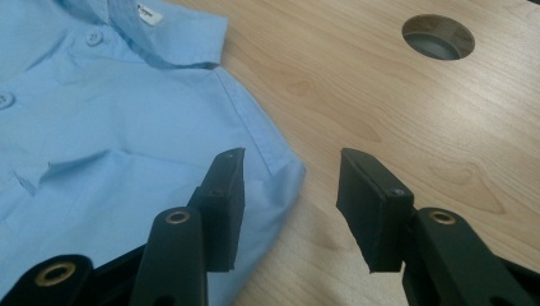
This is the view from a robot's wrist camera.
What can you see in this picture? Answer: I see my open black gripper fingers over a wood-grain table with a round hole in it, next to a light blue button-up shirt.
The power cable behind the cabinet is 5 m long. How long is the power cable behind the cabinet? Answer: 5 m
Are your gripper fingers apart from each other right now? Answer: Yes, they're apart.
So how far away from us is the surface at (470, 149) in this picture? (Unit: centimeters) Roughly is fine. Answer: About 15cm
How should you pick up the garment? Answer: Pinch a fold gently and lift slowly.
